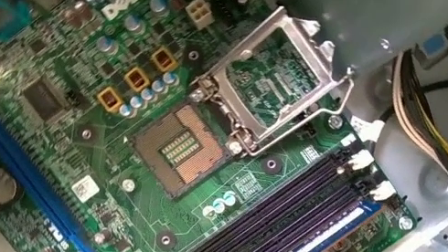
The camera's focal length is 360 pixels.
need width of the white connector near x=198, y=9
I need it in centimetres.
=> 1.1 centimetres
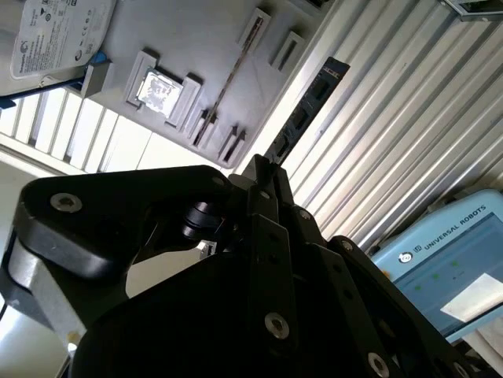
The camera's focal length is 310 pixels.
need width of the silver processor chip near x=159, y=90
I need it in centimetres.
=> 3.7 centimetres
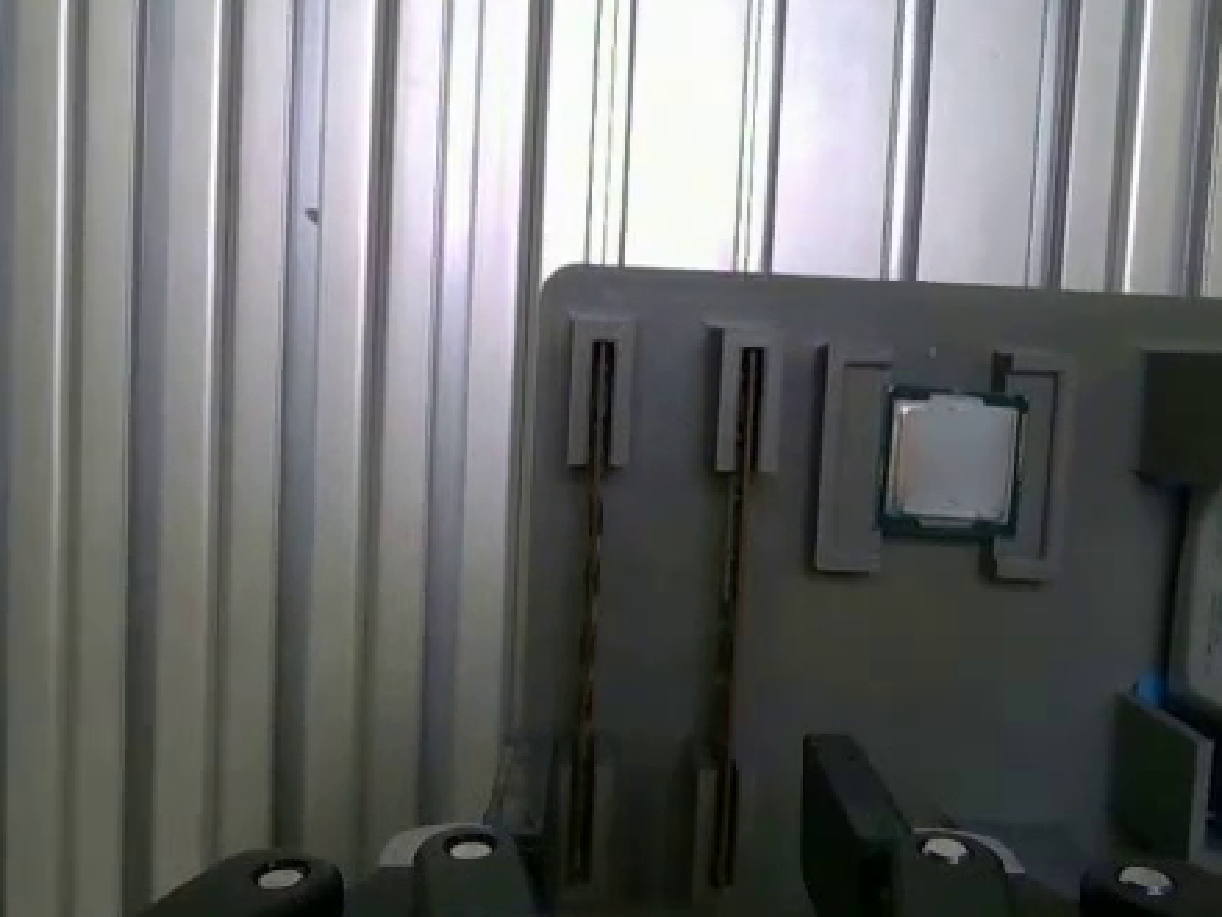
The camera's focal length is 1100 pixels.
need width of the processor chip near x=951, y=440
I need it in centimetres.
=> 3.4 centimetres
